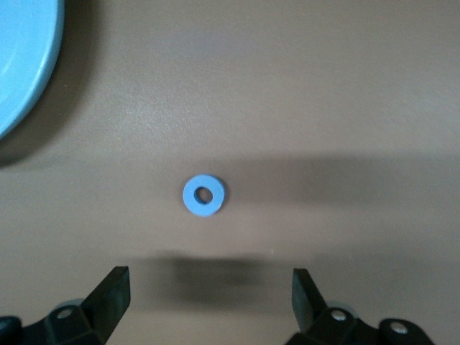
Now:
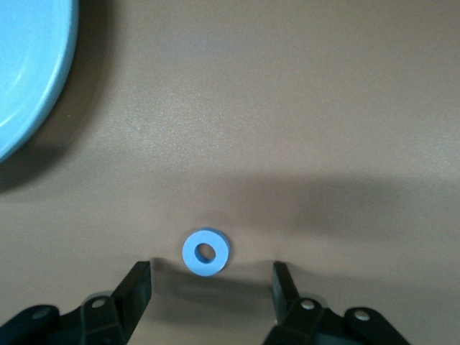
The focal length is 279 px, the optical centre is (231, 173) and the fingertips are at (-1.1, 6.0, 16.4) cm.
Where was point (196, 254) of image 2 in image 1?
[195, 198]
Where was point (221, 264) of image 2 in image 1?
[218, 203]
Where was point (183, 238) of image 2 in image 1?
[183, 185]
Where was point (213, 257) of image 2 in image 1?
[210, 199]
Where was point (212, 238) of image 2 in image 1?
[208, 182]
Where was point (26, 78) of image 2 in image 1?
[13, 70]
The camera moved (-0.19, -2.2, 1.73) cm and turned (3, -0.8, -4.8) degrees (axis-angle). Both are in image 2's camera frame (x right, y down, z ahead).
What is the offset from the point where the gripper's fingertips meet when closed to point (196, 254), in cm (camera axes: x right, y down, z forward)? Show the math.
Match in image 1: (195, 198)
Lens distortion: small
Without the rotation = (195, 198) rotated by (-3, 0.8, 4.8) degrees = (196, 210)
Disparity in y = 210 - 254 = -44 px
Pixels from centre = 210 - 173 = 37 px
Depth = (focal length * move down - pixels from centre * move ahead) / disparity = (279 * (-2.2) - 37 * 1.73) / (-44) = (-613.8 - 64.01) / (-44) = -677.81 / (-44) = 15.4 cm
Right of the camera = (x - centre x) * depth / focal length = (196 - 231) * 15.4 / 279 = -1.9 cm
Down from the camera = (y - centre y) * depth / focal length = (254 - 173) * 15.4 / 279 = 4.5 cm
Offset = (right, down, depth) - fingertips = (-1.9, 4.5, 15.4) - (-1.1, 6.0, 16.4) = (-0.8, -1.5, -1.0) cm
Would the fingertips close on that exact spot? maybe
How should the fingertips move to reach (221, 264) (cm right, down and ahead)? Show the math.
Match in image 1: (218, 203)
Lens distortion: small
Without the rotation = (218, 203) rotated by (-3, 0.8, 4.8) degrees = (219, 217)
Disparity in y = 217 - 264 = -47 px
Pixels from centre = 217 - 173 = 44 px
Depth = (focal length * move down - pixels from centre * move ahead) / disparity = (279 * (-2.2) - 44 * 1.73) / (-47) = (-613.8 - 76.12) / (-47) = -689.92 / (-47) = 14.7 cm
Right of the camera = (x - centre x) * depth / focal length = (221 - 231) * 14.7 / 279 = -0.5 cm
Down from the camera = (y - centre y) * depth / focal length = (264 - 173) * 14.7 / 279 = 4.8 cm
Offset = (right, down, depth) - fingertips = (-0.5, 4.8, 14.7) - (-1.1, 6.0, 16.4) = (0.6, -1.2, -1.7) cm
Would the fingertips close on that exact spot? maybe
